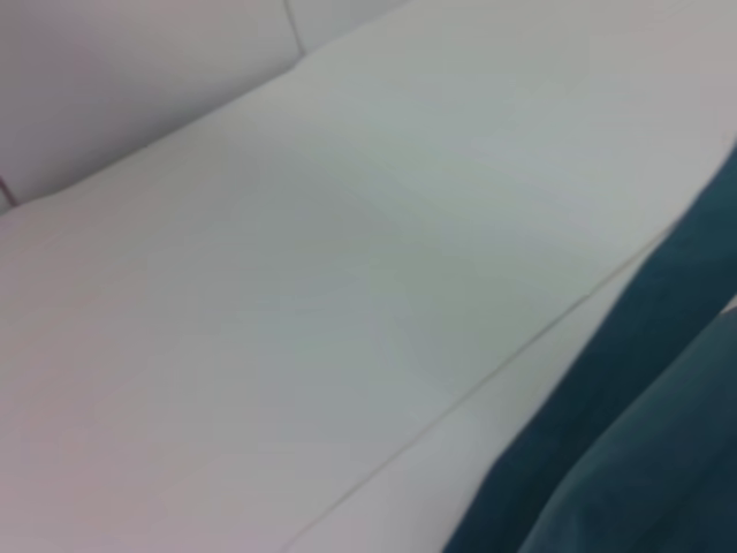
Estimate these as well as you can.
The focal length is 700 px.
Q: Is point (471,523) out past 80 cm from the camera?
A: nope
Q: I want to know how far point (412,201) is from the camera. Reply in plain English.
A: 56 cm.
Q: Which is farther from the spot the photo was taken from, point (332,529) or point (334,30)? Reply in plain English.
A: That would be point (334,30).
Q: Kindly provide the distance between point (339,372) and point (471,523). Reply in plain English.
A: It's about 13 cm.
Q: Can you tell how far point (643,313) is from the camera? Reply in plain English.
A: Somewhere near 39 cm.
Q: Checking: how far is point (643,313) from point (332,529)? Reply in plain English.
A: It's about 20 cm.
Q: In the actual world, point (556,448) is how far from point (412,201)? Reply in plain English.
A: Looks like 27 cm.
